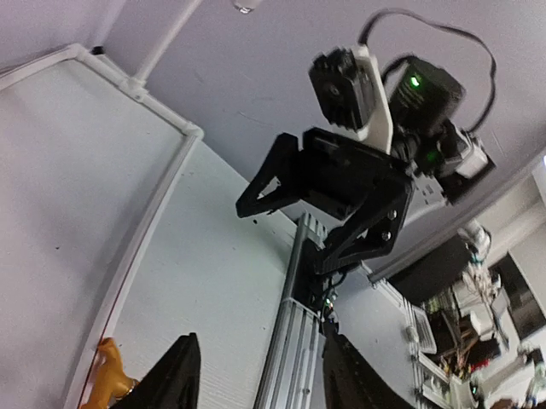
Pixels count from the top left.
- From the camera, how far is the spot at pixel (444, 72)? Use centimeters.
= 21.8
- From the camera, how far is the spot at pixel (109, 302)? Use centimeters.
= 31.4
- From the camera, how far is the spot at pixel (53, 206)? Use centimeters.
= 33.2
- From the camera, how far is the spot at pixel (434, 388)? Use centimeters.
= 65.7
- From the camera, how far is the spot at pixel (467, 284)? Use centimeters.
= 233.4
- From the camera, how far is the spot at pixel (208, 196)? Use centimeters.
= 59.0
